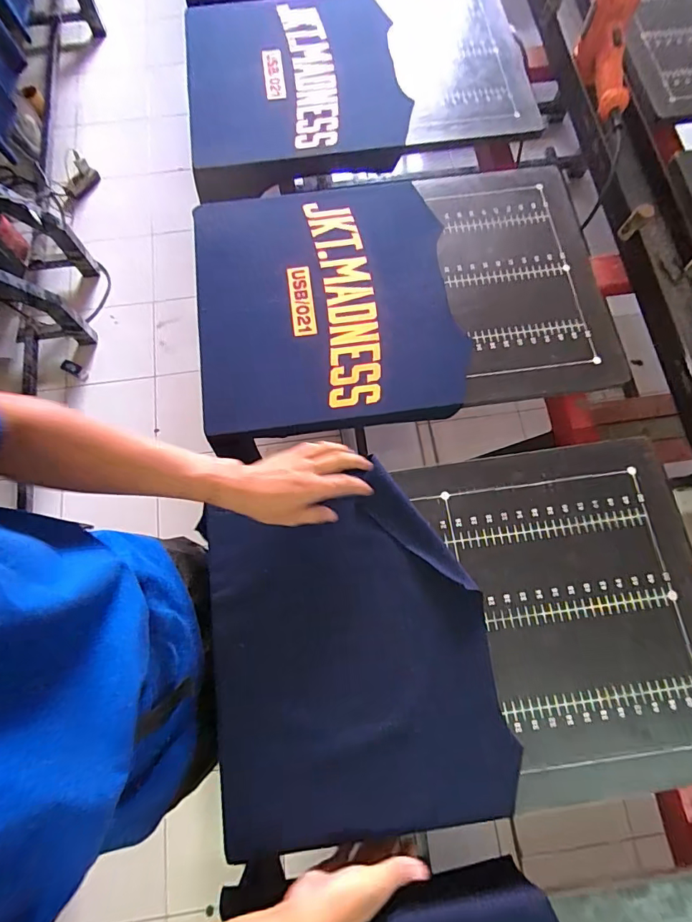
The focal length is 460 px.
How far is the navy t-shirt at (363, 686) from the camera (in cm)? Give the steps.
Opposite edges: (375, 459), (437, 829)
Real size ≈ 44.1 cm
Size in the image = √((437 − 375)² + (829 − 459)²) = 375 px
Distance from the camera = focal length × real size ÷ size in the image = 460 × 44.1 ÷ 375 = 54.1 cm
